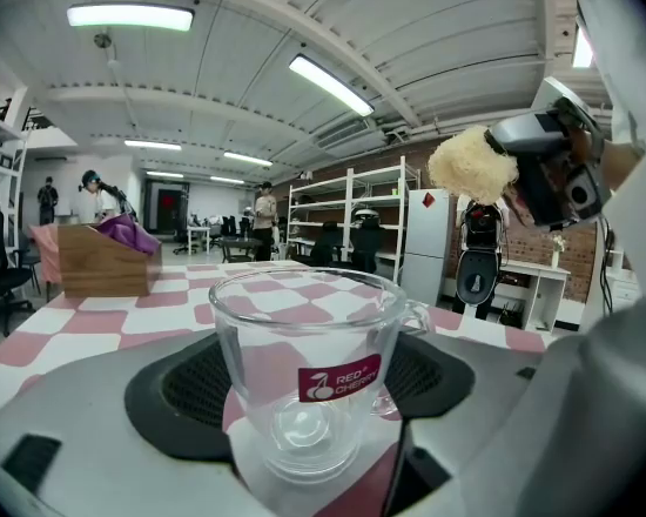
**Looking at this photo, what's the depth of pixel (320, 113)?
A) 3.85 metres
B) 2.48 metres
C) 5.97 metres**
B

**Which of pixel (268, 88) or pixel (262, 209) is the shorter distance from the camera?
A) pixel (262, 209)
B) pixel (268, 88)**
B

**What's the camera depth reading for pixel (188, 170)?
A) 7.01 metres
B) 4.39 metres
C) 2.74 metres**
B

